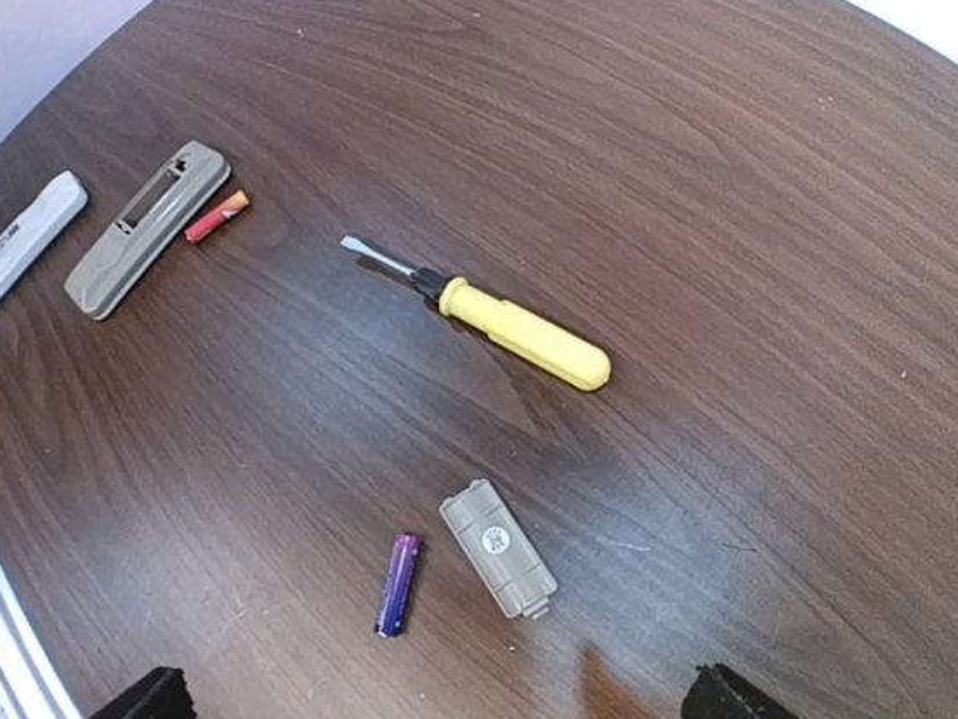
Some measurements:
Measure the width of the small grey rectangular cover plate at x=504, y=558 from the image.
Roughly 23 mm
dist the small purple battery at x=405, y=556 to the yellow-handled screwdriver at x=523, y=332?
Roughly 107 mm
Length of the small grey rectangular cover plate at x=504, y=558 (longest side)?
Roughly 60 mm
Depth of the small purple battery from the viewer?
Roughly 236 mm
